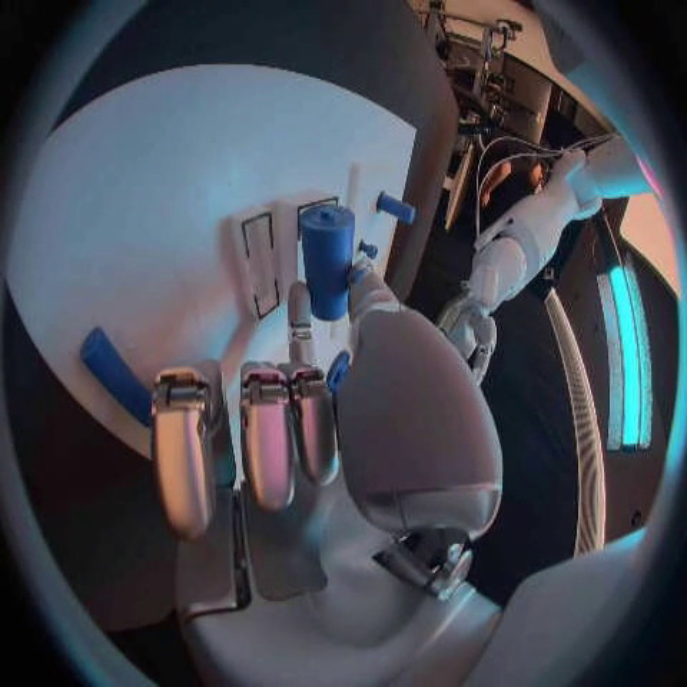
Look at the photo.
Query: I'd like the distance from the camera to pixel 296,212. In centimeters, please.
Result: around 10.3 cm
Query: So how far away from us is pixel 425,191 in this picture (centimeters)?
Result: around 36.1 cm
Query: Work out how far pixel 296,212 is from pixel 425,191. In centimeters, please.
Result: around 40.6 cm
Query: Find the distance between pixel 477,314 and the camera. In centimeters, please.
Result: around 29.9 cm
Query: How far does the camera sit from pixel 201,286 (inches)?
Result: around 3.5 in
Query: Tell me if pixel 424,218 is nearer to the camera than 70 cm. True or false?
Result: true
